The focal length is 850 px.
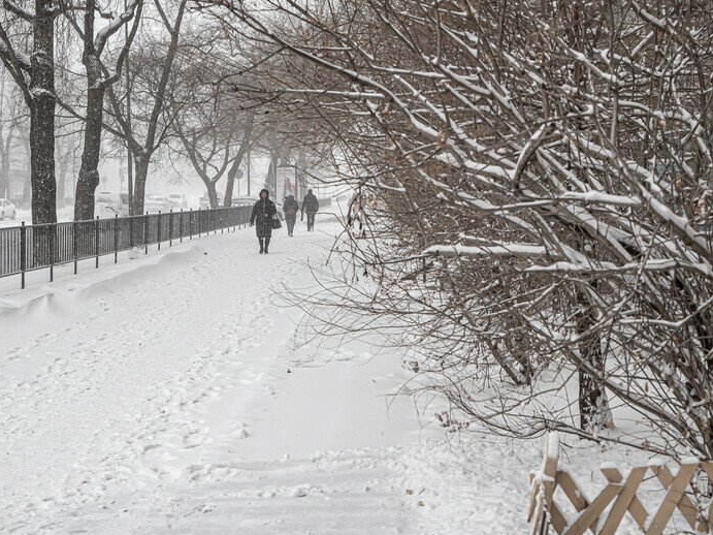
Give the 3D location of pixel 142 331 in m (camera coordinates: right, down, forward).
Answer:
(-2.95, 0.88, 11.80)

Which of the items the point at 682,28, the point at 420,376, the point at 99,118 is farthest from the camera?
the point at 99,118

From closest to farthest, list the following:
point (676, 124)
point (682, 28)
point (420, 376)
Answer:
1. point (682, 28)
2. point (676, 124)
3. point (420, 376)

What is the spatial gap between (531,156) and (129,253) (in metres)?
19.3

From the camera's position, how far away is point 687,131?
15.6 feet

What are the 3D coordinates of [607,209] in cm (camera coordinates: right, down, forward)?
(121, -28, 413)

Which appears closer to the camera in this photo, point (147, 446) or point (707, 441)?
point (707, 441)

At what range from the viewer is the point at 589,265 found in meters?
4.37

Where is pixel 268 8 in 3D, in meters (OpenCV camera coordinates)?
(-0.53, -1.57, 5.16)

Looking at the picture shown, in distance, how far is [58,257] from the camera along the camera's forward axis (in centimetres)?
1614

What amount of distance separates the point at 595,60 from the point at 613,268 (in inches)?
50.6

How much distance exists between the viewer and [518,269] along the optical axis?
4.36 meters

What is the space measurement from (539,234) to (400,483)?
2283mm

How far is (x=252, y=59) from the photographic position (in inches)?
273

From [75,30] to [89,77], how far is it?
7.37ft

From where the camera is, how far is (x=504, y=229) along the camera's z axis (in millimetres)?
5681

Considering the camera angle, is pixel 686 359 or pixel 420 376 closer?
pixel 686 359

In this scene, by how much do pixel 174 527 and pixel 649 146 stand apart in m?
3.53

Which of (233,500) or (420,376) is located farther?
(420,376)

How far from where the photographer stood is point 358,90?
510 cm

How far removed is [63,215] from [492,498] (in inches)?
2236

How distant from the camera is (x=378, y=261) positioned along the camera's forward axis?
556 cm

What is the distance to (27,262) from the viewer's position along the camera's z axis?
48.7ft
